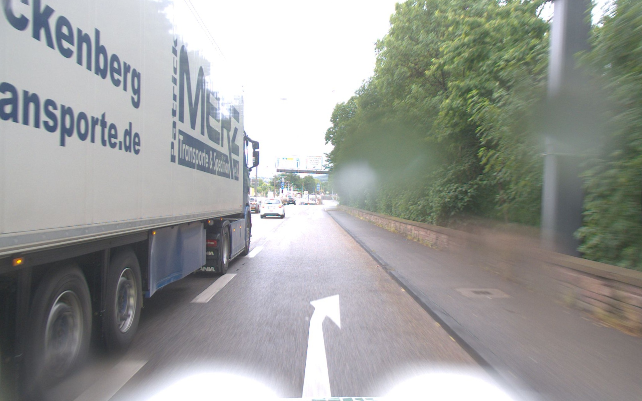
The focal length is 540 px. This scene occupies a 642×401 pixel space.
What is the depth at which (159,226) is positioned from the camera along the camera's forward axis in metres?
5.75

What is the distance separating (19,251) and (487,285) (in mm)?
7765

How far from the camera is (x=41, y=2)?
323 centimetres

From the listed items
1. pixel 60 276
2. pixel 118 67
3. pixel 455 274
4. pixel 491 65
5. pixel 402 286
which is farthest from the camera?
pixel 491 65

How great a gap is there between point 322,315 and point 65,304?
385 cm

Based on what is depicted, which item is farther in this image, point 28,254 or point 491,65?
point 491,65

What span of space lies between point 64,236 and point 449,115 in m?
13.9

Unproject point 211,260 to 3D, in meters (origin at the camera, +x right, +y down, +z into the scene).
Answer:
(-2.04, 1.06, 9.56)

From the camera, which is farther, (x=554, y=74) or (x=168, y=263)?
(x=554, y=74)

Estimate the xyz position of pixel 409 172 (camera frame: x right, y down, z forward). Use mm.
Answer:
(3836, -1072, 24792)

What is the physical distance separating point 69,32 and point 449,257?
1103 centimetres

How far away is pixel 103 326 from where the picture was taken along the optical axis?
4.58 meters

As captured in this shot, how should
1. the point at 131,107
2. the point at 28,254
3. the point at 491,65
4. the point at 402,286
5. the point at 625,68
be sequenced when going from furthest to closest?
the point at 491,65 → the point at 402,286 → the point at 625,68 → the point at 131,107 → the point at 28,254

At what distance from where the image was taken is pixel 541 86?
12.5m

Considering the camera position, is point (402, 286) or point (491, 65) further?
point (491, 65)

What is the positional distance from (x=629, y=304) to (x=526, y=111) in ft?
22.6

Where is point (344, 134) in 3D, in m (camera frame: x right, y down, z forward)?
(2.01, -6.82, 61.07)

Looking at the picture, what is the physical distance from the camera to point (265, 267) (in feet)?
39.0

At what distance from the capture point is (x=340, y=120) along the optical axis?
202ft

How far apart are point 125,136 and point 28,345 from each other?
189 cm

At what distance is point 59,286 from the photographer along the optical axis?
3707 mm

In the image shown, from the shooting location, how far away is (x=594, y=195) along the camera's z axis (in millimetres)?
7639

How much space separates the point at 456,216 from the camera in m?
17.9
